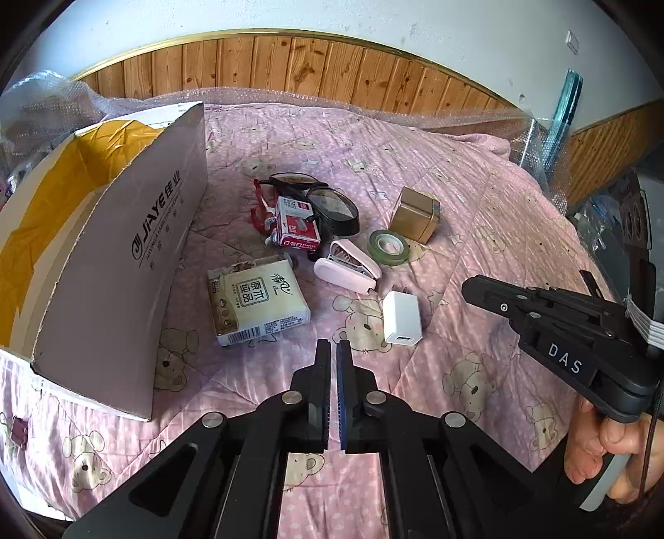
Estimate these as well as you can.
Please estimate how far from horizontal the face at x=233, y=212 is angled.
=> 0 degrees
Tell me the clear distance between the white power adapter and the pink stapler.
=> 1.4 cm
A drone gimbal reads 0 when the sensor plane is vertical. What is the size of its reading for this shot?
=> 50 degrees
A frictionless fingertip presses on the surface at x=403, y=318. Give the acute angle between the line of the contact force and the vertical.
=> 6 degrees
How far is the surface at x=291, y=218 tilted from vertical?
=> 79 degrees
